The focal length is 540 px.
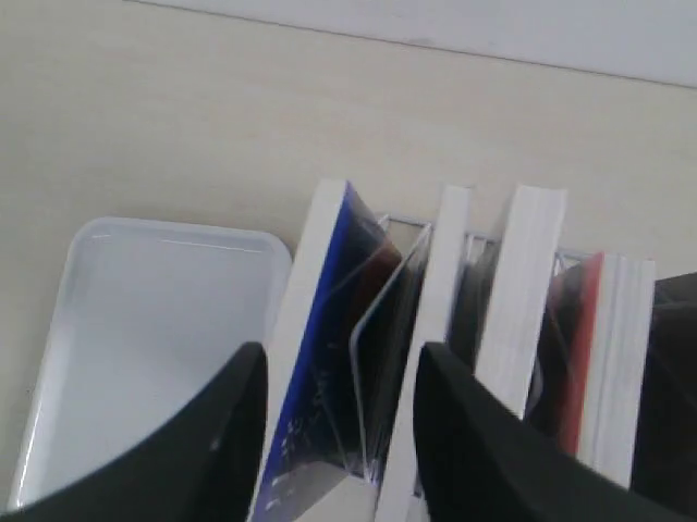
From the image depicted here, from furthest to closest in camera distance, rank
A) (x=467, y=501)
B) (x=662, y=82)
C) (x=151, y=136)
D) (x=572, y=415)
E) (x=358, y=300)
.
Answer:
(x=151, y=136) → (x=662, y=82) → (x=358, y=300) → (x=572, y=415) → (x=467, y=501)

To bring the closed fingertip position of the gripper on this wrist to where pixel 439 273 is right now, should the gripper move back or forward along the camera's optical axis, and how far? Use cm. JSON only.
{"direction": "forward", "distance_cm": 7.4}

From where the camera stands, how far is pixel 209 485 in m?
0.070

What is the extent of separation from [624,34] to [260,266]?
308mm

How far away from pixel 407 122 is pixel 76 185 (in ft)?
0.961

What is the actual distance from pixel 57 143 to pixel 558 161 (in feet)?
1.406

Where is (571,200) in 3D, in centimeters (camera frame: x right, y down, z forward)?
(16.5, -2.8, 39.6)

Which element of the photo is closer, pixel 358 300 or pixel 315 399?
pixel 315 399

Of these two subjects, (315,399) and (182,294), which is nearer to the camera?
(315,399)

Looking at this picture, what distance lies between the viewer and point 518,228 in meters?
0.192

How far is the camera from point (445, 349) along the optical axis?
0.374 ft

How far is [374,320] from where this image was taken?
0.250 m

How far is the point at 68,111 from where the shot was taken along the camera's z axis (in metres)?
0.494

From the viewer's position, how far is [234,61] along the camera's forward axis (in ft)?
1.558

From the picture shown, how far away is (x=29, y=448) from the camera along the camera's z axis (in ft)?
1.390

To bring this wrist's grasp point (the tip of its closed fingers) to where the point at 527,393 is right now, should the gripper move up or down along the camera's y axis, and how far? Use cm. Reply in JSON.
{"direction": "down", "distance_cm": 2.0}

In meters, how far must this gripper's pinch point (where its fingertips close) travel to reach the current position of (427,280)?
0.082

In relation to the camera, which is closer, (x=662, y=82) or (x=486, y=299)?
(x=486, y=299)

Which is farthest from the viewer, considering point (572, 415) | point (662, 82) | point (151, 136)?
point (151, 136)

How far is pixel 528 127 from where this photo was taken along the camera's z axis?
0.414m

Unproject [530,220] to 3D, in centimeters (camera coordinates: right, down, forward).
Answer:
(6.6, -0.7, 19.2)

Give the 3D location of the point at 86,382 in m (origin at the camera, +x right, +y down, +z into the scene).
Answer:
(-0.207, 0.114, 0.430)

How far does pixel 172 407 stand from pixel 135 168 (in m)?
0.205

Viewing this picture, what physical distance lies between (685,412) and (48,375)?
43.7 cm

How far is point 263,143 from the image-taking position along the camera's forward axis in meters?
0.453

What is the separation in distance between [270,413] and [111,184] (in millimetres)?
346

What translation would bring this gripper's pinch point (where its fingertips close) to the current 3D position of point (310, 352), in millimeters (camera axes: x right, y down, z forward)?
(-13, 13, 89)
